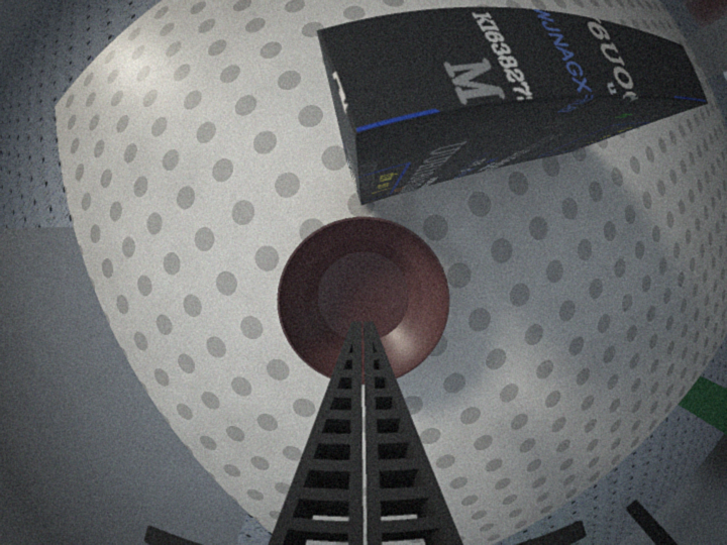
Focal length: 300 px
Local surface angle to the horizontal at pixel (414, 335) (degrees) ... 48°
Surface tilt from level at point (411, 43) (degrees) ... 0°
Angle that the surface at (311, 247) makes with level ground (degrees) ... 54°
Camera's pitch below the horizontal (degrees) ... 83°
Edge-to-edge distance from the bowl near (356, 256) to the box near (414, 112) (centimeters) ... 0.9 cm
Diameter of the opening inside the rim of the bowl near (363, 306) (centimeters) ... 9.6 cm
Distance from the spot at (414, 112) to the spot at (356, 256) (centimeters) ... 13.1 cm
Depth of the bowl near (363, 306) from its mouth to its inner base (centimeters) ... 2.3 cm
